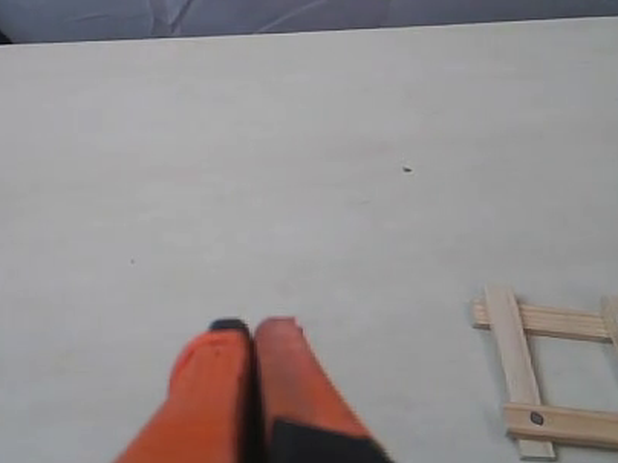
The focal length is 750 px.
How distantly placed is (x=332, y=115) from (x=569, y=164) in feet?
0.63

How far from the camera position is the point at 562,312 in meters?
0.51

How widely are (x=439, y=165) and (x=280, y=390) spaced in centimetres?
52.0

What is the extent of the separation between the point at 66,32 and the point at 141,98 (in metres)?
0.26

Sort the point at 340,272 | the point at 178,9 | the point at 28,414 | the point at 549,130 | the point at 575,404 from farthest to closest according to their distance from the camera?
the point at 178,9 > the point at 549,130 > the point at 340,272 > the point at 575,404 > the point at 28,414

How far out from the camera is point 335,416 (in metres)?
0.09

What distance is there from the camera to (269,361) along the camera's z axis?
10.1 cm

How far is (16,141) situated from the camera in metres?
0.56

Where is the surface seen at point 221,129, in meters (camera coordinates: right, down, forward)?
(-0.071, -0.082, 0.598)

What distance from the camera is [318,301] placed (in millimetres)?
493

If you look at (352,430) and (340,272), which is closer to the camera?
(352,430)

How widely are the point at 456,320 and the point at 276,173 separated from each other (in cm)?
17.1

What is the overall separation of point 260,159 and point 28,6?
38.8cm

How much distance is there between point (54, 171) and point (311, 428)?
0.50m

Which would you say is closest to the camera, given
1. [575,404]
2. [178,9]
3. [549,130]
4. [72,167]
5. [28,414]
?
[28,414]

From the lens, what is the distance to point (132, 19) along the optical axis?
2.638 ft

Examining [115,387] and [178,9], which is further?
[178,9]

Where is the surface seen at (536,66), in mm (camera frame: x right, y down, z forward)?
(209, -154, 710)

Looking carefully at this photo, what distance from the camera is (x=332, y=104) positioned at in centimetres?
63.6

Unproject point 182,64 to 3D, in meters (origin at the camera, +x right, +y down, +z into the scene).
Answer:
(-0.111, -0.147, 0.651)

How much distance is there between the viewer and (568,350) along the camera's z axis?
0.49 m

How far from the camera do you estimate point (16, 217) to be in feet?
1.66
